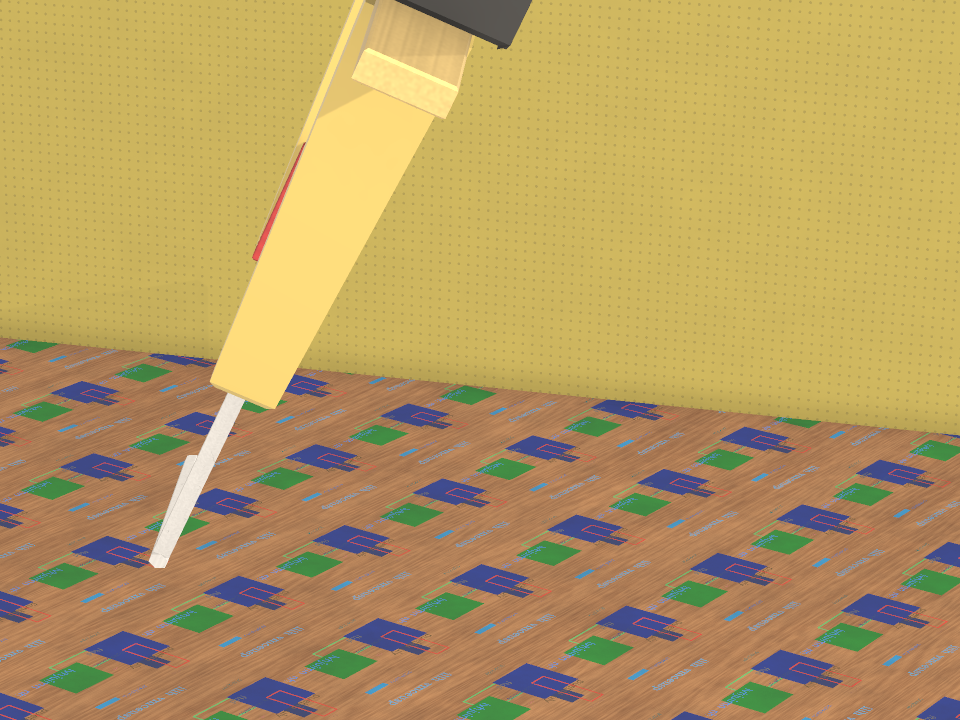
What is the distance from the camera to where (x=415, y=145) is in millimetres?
514

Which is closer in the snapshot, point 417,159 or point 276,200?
point 276,200

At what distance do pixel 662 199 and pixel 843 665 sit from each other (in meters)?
0.854

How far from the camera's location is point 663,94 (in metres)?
3.849

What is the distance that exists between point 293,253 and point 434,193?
3439 millimetres

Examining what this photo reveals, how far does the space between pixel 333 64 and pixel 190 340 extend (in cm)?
355.7

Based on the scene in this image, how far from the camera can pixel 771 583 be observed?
3.425 m

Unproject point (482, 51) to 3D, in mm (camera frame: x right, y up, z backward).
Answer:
(3, 381, -3890)

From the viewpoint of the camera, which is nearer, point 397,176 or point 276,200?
point 397,176

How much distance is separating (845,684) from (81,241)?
54.01 inches

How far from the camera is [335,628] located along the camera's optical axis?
3.286 metres

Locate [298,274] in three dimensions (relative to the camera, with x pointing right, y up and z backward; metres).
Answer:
(-0.031, 0.014, -0.532)

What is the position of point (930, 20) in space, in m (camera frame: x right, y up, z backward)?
(0.535, 0.403, -3.740)

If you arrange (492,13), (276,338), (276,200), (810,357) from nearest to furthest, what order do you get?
(492,13)
(276,338)
(276,200)
(810,357)

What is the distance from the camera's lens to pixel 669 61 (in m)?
3.834

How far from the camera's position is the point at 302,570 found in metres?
3.434

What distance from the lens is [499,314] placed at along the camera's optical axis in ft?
13.093

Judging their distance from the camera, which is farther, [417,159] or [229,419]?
[417,159]

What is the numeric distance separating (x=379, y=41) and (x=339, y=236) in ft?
0.189

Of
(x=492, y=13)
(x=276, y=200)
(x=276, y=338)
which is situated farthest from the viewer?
(x=276, y=200)

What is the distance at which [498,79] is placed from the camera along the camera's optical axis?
3.896m

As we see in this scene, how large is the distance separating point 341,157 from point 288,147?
137.42 inches

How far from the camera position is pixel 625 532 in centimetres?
355.9
